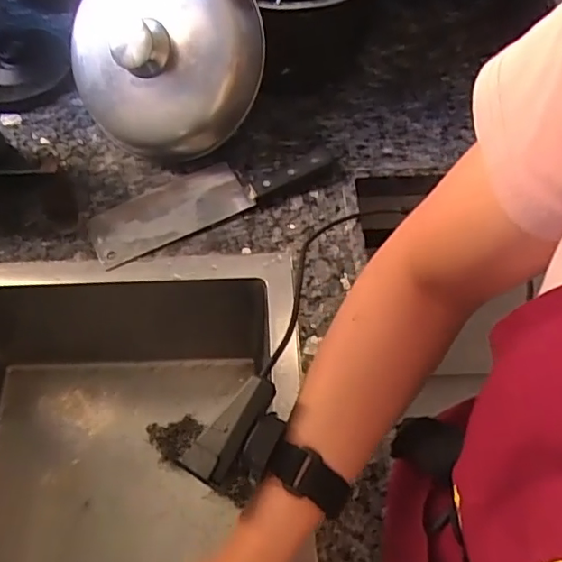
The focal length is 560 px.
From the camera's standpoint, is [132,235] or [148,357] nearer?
[132,235]

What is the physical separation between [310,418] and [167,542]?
1.208 ft

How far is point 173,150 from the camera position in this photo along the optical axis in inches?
23.46

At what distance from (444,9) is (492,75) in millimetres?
589

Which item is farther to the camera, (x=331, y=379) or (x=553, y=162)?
(x=331, y=379)

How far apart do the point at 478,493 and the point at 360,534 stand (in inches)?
9.18

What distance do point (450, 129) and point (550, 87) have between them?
439 millimetres

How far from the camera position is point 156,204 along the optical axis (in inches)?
23.28

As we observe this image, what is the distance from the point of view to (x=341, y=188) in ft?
2.04

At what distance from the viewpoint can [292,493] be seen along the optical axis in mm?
340

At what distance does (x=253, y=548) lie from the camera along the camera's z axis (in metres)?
0.33

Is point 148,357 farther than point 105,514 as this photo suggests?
Yes

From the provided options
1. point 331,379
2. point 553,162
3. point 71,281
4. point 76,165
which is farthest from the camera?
point 76,165

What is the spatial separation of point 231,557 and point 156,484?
0.35 m

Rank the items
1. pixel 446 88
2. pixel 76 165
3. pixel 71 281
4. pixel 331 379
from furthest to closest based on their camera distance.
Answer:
pixel 446 88 → pixel 76 165 → pixel 71 281 → pixel 331 379

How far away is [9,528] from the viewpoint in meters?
0.61

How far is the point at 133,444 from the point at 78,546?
0.12m

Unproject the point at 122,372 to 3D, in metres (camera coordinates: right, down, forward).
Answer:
(-0.206, 0.118, 0.713)

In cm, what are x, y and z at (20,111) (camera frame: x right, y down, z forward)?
(-31.9, -20.8, 65.1)

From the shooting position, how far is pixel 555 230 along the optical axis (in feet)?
0.88

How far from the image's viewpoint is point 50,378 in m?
0.71

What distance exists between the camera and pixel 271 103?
679 millimetres

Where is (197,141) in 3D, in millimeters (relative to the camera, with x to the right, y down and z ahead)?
(-92, -153, 598)
